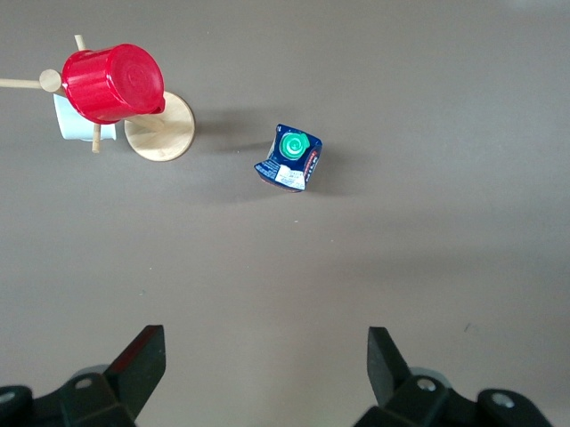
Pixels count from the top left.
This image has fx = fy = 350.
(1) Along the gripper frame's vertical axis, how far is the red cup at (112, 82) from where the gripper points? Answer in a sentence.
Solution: The up/down offset of the red cup at (112, 82) from the tool axis, in the tool frame, is 17.9 centimeters up.
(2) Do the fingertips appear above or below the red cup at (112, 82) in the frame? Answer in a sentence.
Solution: The fingertips appear below the red cup at (112, 82) in the frame.
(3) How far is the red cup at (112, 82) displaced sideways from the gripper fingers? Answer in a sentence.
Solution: The lateral offset of the red cup at (112, 82) from the gripper fingertips is 16.1 centimeters to the left.
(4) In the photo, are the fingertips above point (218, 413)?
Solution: Yes.
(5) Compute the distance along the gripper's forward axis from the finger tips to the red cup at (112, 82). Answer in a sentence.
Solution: Measured along the approach axis, the fingertips are short of the red cup at (112, 82) by 18.6 centimeters.
